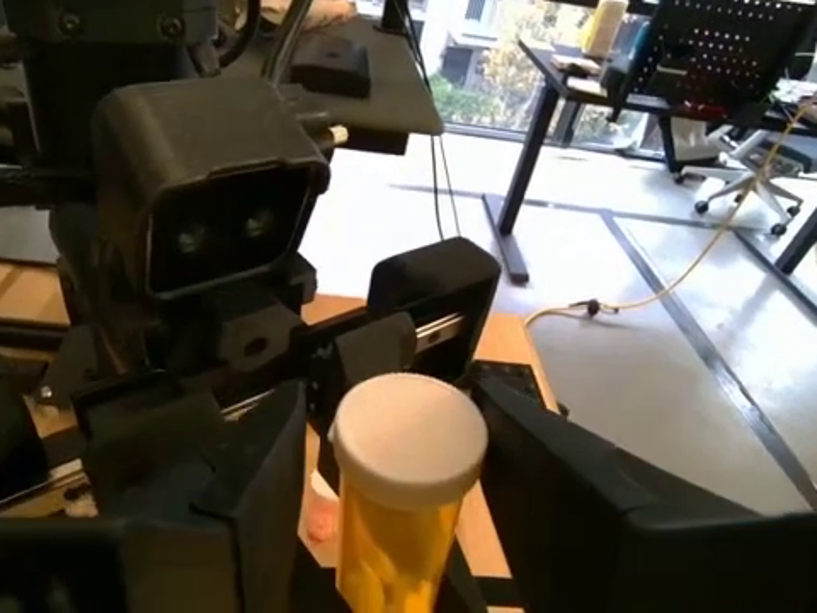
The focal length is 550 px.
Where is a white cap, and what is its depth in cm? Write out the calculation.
Pixel: (407, 433)
Edge pixels: (335, 420), (480, 463)
Size in pixels = √((480 − 335)² + (463 − 420)²) = 151 px
Actual size ≈ 2.5 cm
Depth = focal length × actual size ÷ size in pixels = 550 × 2.5 ÷ 151 = 9.1 cm
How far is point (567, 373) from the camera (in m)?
1.871
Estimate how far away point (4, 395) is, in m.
0.124
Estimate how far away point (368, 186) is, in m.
2.764
